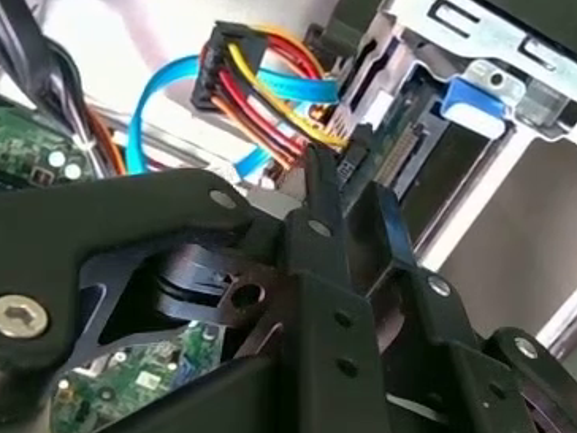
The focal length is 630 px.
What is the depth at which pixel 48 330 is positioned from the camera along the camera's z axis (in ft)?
0.230

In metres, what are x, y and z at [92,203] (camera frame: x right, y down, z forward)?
(-0.029, -0.002, 0.093)

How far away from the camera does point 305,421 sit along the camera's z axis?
0.233 ft

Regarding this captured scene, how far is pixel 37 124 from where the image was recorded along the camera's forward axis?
12.71 inches

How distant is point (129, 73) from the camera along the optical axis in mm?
325

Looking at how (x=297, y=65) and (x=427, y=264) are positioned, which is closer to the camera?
(x=427, y=264)

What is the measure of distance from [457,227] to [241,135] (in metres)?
0.175

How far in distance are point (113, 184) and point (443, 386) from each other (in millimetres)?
60

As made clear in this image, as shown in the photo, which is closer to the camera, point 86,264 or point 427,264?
point 86,264

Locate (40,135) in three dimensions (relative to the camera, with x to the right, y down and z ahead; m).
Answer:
(-0.127, -0.041, 0.322)

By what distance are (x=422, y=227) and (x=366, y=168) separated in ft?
0.120

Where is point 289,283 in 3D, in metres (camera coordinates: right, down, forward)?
(0.000, 0.010, 0.098)

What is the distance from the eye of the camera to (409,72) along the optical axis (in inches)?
7.05

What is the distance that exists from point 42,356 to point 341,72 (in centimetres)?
20.6

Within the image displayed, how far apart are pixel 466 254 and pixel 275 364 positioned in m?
0.237

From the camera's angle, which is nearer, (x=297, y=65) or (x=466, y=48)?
(x=466, y=48)

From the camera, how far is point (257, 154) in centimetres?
28.0

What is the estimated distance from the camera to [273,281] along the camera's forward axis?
11.1 centimetres

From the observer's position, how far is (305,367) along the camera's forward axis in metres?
0.079

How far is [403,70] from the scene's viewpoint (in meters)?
0.182

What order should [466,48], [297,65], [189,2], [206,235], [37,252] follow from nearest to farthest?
[37,252]
[206,235]
[466,48]
[297,65]
[189,2]

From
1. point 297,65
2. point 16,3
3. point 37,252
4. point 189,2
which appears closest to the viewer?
point 37,252
